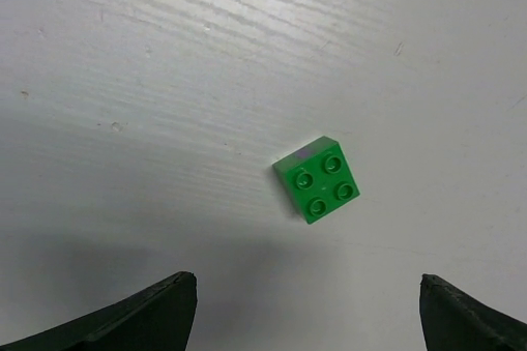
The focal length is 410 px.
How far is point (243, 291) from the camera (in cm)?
23.0
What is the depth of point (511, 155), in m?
0.261
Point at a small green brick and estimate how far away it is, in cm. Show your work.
Pixel: (315, 175)
Edges: (302, 148), (336, 209)
Size in the image = √((336 - 302)² + (209 - 148)²) = 70 px
Physical size ≈ 3.5 cm
Distance from the camera = focal length × physical size / size in the image = 410 × 3.5 / 70 = 20.5 cm
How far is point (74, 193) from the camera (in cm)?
18.1
